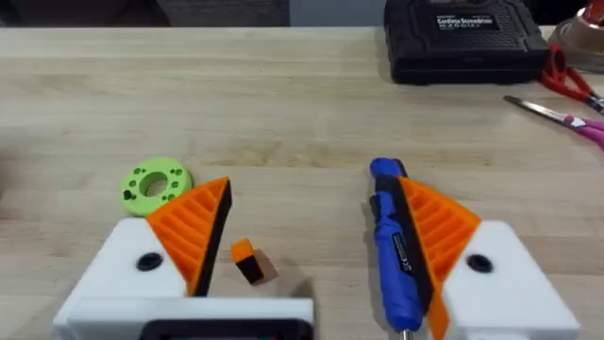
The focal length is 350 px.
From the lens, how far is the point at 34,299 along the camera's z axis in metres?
0.397

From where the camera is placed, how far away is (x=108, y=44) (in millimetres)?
638

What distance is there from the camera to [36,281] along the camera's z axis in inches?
16.06

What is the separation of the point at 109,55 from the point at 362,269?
57.3cm

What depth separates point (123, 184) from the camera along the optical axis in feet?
1.482

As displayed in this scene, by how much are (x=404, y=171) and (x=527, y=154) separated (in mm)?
186

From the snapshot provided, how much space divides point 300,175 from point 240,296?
0.171 metres

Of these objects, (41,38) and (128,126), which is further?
(41,38)

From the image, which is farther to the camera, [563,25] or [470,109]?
[563,25]

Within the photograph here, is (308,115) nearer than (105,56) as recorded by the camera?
Yes

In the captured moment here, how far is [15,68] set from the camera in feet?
2.014

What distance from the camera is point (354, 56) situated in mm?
594

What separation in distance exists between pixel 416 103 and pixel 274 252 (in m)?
0.312

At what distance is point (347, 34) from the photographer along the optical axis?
62.5 cm

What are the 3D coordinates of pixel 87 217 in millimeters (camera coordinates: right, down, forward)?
(-286, 69, 450)

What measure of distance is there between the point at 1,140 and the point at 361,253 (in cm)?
56.3

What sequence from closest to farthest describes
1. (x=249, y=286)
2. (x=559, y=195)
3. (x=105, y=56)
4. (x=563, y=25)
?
(x=249, y=286) → (x=559, y=195) → (x=563, y=25) → (x=105, y=56)

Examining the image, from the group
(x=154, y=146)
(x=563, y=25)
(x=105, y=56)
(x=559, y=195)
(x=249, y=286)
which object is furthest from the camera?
(x=105, y=56)

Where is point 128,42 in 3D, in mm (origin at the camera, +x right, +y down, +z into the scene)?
(-329, -229, 640)

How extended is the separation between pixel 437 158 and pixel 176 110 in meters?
0.400

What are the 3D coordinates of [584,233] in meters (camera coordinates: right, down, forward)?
(0.333, 0.082, 0.411)

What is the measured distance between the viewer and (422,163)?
0.473m

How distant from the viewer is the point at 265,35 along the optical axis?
633 millimetres
